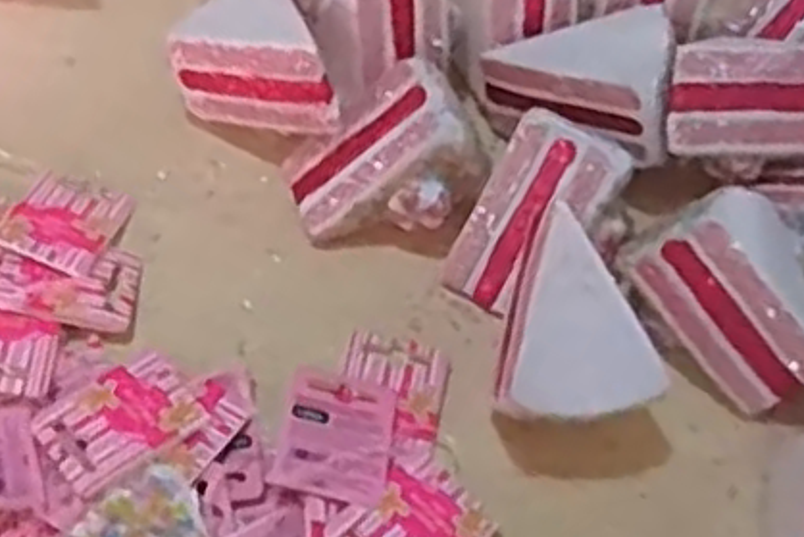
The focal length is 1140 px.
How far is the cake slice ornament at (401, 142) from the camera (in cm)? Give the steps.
Endpoints: (310, 241), (466, 105)
Actual size ≈ 9.9 cm
Size in pixels = √((466 - 310)² + (241 - 105)²) = 207 px
Distance from the camera = focal length · actual size / size in pixels = 1140 · 9.9 / 207 = 54.5 cm
